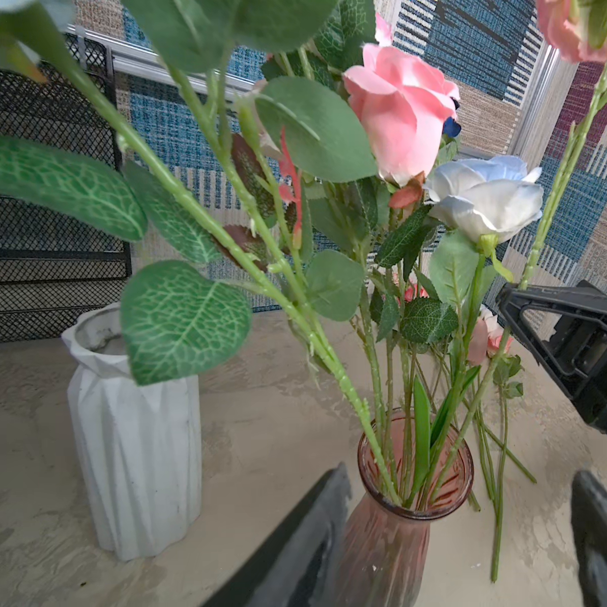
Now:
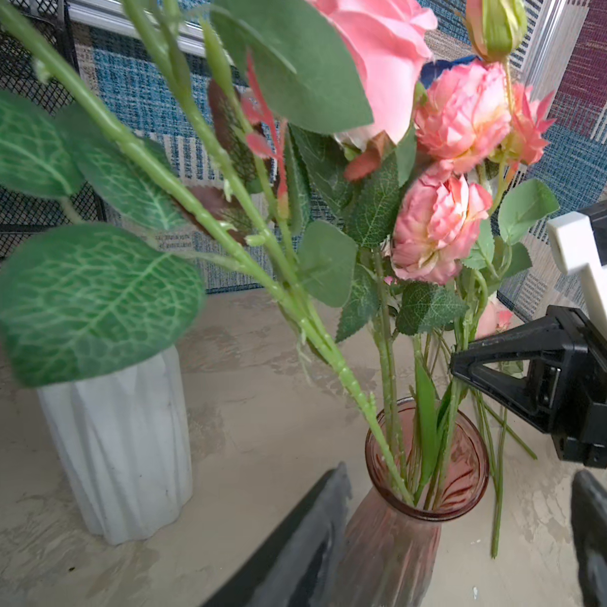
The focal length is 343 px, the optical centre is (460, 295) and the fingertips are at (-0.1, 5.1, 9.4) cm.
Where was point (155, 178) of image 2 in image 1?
[200, 221]
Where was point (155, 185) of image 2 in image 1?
[198, 226]
